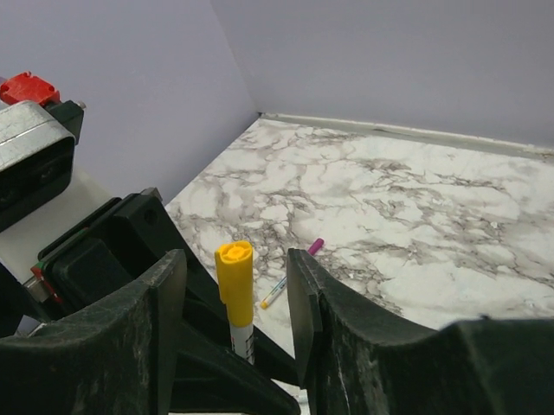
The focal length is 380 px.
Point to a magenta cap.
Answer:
[315, 246]

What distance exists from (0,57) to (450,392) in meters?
0.74

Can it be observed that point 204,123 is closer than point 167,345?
No

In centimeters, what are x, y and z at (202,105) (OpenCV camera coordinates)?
(-17.7, -24.1, 87.4)

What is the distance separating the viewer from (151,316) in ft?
0.31

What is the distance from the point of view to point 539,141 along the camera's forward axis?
0.61m

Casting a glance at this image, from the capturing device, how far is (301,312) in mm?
112

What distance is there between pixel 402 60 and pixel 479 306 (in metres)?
0.42

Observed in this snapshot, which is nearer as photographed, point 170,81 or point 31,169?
point 31,169

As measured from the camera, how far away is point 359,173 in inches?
27.10

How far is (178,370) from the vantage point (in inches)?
6.62

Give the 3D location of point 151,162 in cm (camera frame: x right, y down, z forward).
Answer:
(-27.8, -9.8, 81.0)

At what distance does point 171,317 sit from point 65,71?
685 millimetres

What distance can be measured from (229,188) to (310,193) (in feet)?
0.60

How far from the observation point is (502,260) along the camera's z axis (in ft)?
1.60

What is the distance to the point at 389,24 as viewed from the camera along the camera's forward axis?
62.1 cm

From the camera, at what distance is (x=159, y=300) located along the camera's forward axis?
101mm

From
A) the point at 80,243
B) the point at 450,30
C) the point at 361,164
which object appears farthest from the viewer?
the point at 361,164
